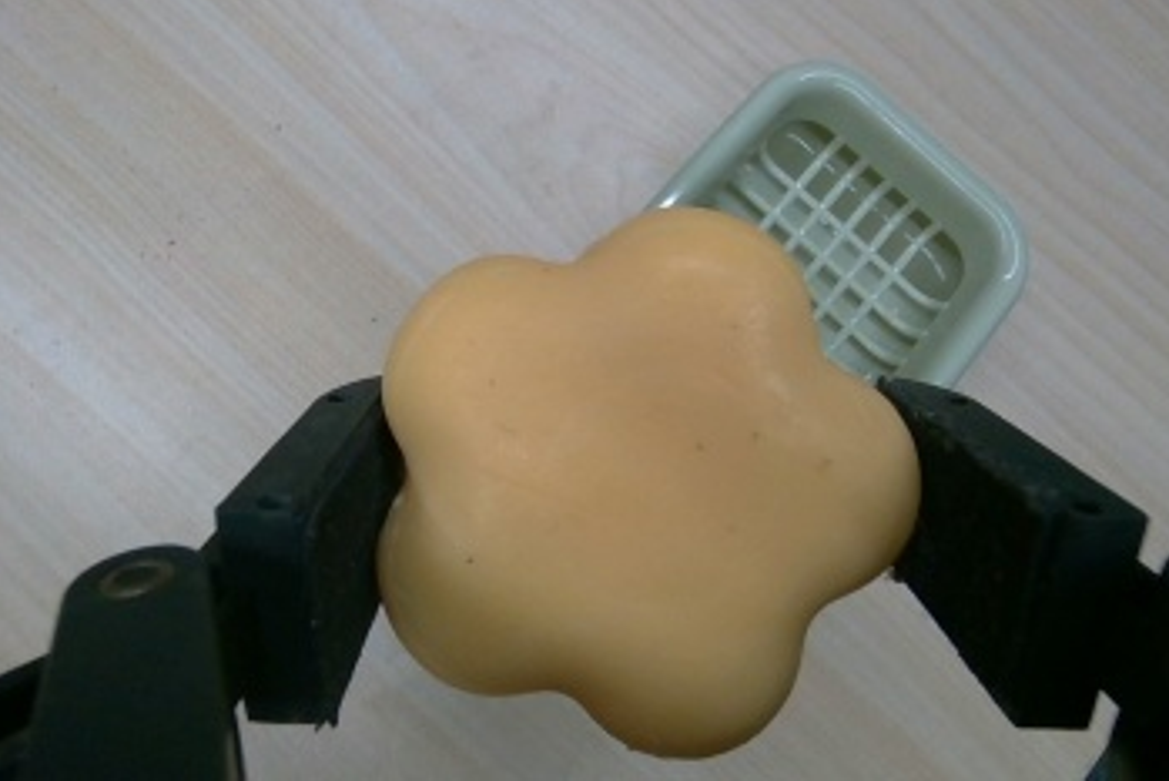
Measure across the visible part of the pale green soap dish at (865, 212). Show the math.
True span ≈ 8.5 cm
Edges: (728, 118), (988, 334)
Span in the image = sqrt((988 - 728)^2 + (334 - 118)^2) = 338 px
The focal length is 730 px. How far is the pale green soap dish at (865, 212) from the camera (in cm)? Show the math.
Distance = focal length * true span / span in the image = 730 * 8.5 / 338 = 18.4 cm
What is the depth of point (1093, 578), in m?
0.067
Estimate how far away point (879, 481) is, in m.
0.078
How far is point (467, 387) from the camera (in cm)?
7.6
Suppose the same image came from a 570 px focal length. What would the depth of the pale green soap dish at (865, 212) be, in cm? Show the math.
Distance = focal length * true span / span in the image = 570 * 8.5 / 338 = 14.3 cm
